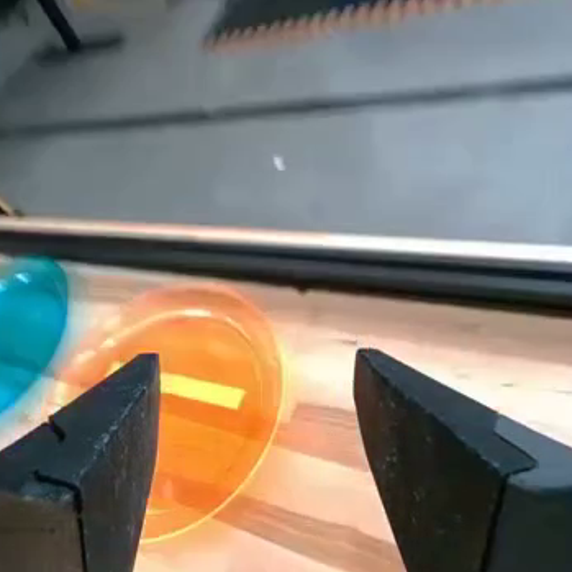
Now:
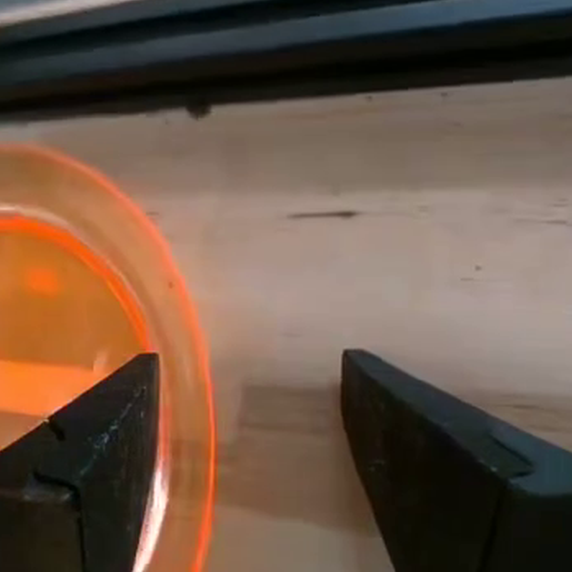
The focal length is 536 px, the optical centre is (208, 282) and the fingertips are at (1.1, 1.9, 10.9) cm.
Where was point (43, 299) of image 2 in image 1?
[215, 355]
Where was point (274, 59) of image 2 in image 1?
[335, 279]
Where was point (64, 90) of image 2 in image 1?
[247, 272]
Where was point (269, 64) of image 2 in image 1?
[333, 280]
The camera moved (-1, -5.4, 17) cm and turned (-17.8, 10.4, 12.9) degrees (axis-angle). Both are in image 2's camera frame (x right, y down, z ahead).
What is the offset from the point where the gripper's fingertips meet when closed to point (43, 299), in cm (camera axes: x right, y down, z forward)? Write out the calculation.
In image 1: (215, 355)
Lens distortion: small
Corrected for the turn = (215, 355) rotated by (17.8, -10.4, -12.9) degrees = (114, 196)
Disparity in y = 196 - 299 = -103 px
Pixels from centre = 196 - 282 = -86 px
Depth = (focal length * move down - pixels from centre * move ahead) / disparity = (536 * (-5.4) - (-86) * 17) / (-103) = (-2894.4 - (-1462)) / (-103) = -1432.4 / (-103) = 13.9 cm
Right of the camera = (x - centre x) * depth / focal length = (43 - 208) * 13.9 / 536 = -4.3 cm
Down from the camera = (y - centre y) * depth / focal length = (299 - 282) * 13.9 / 536 = 0.4 cm
Offset = (right, down, depth) - fingertips = (-4.3, 0.4, 13.9) - (1.1, 1.9, 10.9) = (-5.4, -1.5, 3.0) cm
Is that point where the fingertips would close? no
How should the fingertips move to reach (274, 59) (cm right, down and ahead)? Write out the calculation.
In image 1: (335, 279)
Lens distortion: small
Corrected for the turn = (335, 279) rotated by (17.8, -10.4, -12.9) degrees = (217, 91)
Disparity in x = 217 - 274 = -57 px
Pixels from centre = 217 - 208 = 9 px
Depth = (focal length * move right - pixels from centre * move ahead) / disparity = (536 * (-1) - 9 * 17) / (-57) = (-536 - 153) / (-57) = -689 / (-57) = 12.1 cm
Right of the camera = (x - centre x) * depth / focal length = (274 - 208) * 12.1 / 536 = 1.5 cm
Down from the camera = (y - centre y) * depth / focal length = (59 - 282) * 12.1 / 536 = -5.0 cm
Offset = (right, down, depth) - fingertips = (1.5, -5.0, 12.1) - (1.1, 1.9, 10.9) = (0.4, -6.9, 1.2) cm
Is that point where the fingertips would close? no
